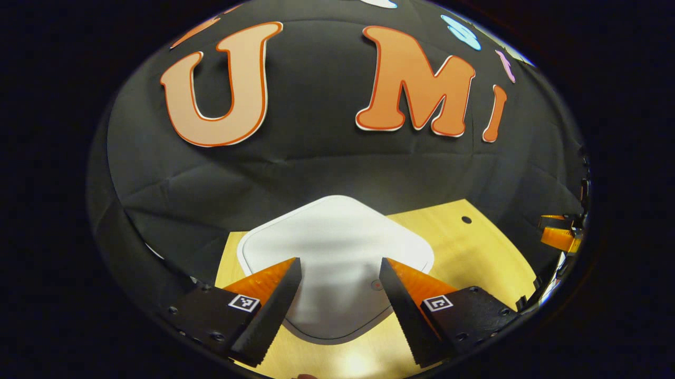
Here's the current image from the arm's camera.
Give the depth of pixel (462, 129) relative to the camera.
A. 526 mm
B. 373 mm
B
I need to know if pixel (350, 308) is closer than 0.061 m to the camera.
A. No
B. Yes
A
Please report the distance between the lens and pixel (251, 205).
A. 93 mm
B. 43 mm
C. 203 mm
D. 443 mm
D
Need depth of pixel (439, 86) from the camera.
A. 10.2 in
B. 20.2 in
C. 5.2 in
A
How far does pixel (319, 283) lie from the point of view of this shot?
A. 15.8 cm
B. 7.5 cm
A
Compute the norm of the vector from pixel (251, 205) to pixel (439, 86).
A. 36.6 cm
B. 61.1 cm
B
